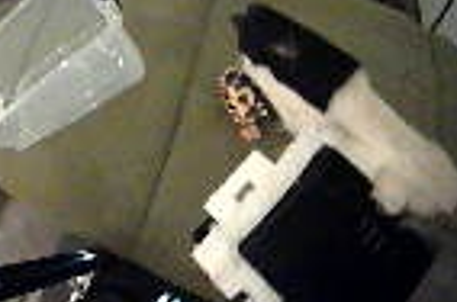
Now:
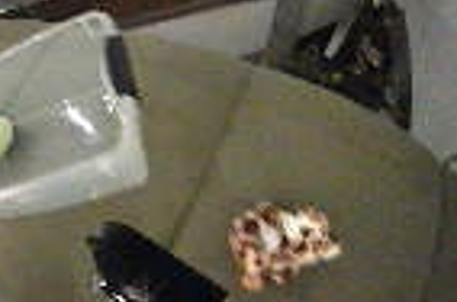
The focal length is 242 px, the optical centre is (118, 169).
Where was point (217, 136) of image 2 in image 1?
[201, 32]
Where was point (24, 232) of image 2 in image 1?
[56, 149]
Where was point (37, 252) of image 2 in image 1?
[69, 161]
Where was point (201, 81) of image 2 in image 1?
out of view
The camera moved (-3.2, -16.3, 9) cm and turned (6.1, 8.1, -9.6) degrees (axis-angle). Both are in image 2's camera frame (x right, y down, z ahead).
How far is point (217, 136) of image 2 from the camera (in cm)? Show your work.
Match in image 1: (201, 32)
Lens distortion: too large to triangulate
Depth ≈ 45.2 cm
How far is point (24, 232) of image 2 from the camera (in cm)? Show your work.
Match in image 1: (56, 149)
Lens distortion: too large to triangulate
Depth ≈ 51.4 cm
